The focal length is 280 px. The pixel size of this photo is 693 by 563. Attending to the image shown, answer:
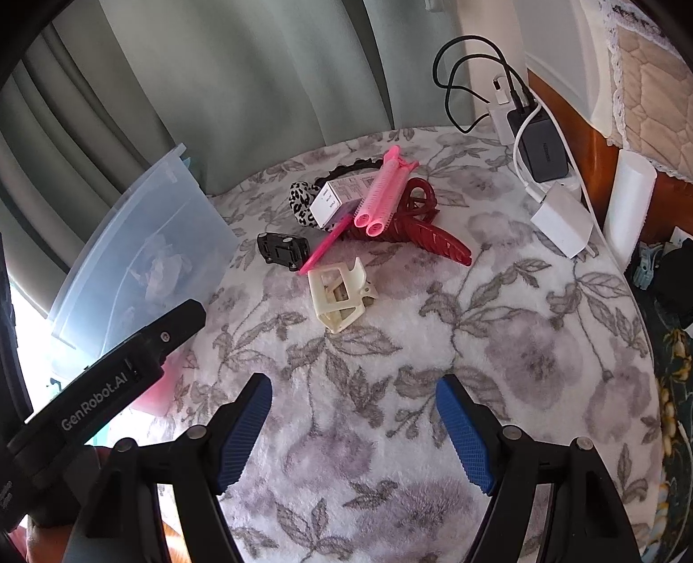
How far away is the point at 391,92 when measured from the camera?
0.322 meters

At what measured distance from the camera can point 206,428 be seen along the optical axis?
7.2cm

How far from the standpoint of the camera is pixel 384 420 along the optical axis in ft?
0.534

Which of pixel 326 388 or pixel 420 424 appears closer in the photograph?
pixel 420 424

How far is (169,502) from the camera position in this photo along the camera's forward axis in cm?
16.6

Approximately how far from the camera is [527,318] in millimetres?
164

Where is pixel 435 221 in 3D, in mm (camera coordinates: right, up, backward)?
(85, 58, -251)

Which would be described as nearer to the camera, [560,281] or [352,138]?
[560,281]

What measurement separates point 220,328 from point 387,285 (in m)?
0.186

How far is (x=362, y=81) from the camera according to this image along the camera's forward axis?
30.5cm

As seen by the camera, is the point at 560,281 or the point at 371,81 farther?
the point at 371,81

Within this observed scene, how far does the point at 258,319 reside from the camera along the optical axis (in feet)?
0.857

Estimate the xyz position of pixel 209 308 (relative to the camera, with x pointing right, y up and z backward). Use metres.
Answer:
(-0.167, -0.031, -0.305)

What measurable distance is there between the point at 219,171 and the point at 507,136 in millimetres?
491

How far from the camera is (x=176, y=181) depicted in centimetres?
25.0

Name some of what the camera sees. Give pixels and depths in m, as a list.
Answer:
- cream hair clip (340, 296): 0.214 m
- worktop (503, 368): 0.152 m

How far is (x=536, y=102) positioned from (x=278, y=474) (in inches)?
14.46

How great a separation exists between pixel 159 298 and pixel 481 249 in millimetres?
318
